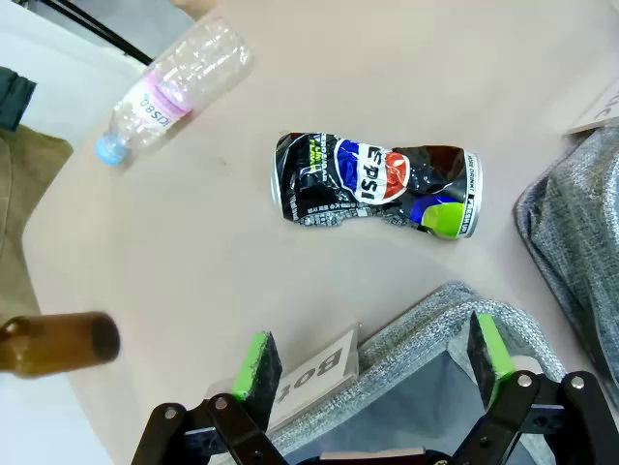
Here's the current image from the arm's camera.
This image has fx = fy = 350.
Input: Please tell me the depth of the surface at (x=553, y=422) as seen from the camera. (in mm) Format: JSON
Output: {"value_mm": 77}
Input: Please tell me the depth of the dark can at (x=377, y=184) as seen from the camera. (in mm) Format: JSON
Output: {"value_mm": 201}
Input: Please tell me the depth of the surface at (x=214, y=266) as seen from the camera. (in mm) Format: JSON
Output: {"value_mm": 276}
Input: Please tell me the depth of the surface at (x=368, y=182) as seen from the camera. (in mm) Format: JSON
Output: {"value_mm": 203}
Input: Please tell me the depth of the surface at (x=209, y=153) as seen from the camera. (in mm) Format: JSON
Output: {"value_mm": 288}
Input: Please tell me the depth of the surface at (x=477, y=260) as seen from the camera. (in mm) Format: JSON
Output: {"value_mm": 224}
